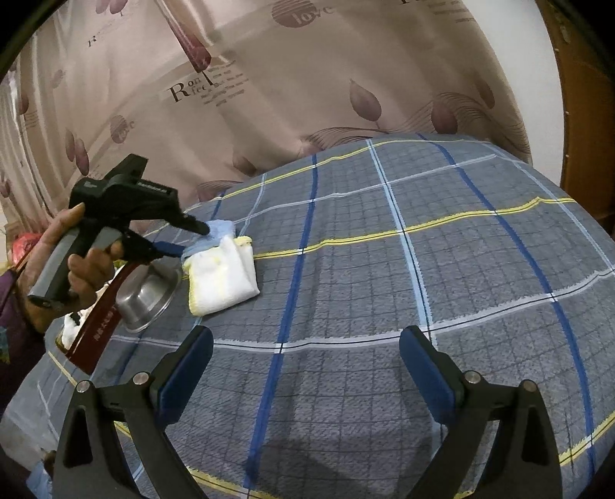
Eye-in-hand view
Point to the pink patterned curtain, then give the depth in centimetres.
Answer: 269,96, 36.5 cm
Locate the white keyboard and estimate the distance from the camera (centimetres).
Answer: I don't see a white keyboard.
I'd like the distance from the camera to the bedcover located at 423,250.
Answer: Approximately 18.4 cm.
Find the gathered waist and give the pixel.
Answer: I'd need a view that shows the gathered waist, and this one doesn't.
